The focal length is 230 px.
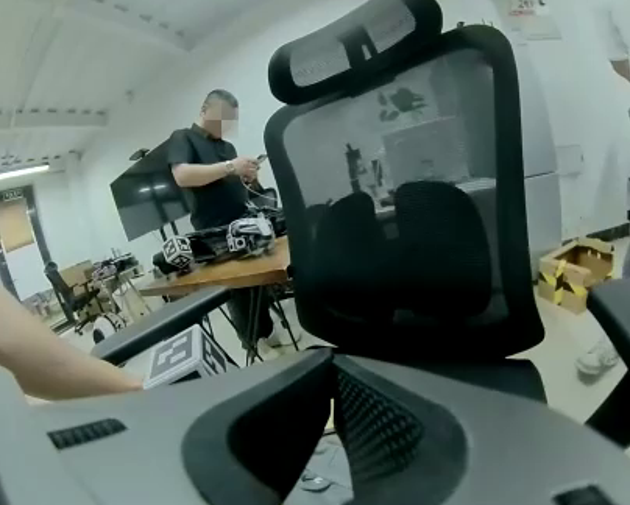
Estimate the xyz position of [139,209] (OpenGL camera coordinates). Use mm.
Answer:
(-1825, 424, -2115)

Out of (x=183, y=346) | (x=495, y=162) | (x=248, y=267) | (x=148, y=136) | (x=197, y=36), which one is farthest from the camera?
(x=148, y=136)

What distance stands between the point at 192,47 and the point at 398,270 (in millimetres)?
2916

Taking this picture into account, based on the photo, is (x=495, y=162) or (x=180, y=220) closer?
(x=495, y=162)

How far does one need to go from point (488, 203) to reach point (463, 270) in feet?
0.361

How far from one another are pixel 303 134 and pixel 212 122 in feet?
2.821

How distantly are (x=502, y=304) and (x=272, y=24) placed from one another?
8.204ft

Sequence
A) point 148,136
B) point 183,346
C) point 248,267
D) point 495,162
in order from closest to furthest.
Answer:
1. point 183,346
2. point 495,162
3. point 248,267
4. point 148,136

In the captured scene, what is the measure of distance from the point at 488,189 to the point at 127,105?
12.397 ft

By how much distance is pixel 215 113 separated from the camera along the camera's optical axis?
1.041 m

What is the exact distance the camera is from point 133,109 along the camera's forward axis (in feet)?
7.362

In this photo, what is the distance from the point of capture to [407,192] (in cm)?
36.9

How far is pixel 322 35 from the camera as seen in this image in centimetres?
37.8

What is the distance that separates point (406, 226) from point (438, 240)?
58mm

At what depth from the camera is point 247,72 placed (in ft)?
5.729

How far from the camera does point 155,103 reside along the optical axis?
212.3cm

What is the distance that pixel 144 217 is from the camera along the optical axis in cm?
213.1

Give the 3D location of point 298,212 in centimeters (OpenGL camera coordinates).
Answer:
(-3.5, 8.5, -49.7)

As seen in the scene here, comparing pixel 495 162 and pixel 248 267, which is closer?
pixel 495 162

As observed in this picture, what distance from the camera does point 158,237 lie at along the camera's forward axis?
2.544 meters

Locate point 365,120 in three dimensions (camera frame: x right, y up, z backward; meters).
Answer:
(0.097, 0.255, -0.408)

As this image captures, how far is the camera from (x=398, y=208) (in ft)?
1.246

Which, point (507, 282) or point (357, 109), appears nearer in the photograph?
point (507, 282)
